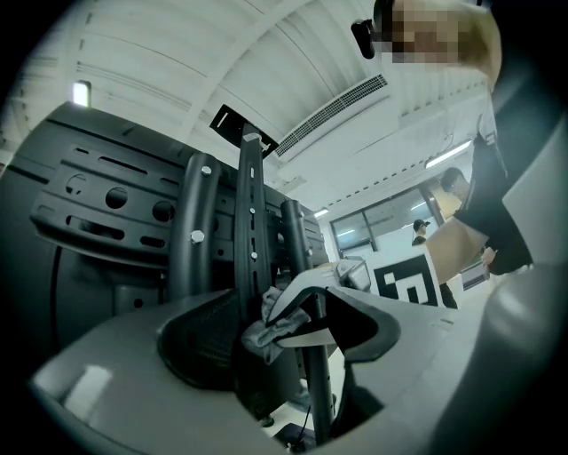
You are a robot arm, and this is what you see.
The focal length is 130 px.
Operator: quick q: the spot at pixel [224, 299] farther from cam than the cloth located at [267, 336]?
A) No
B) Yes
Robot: A
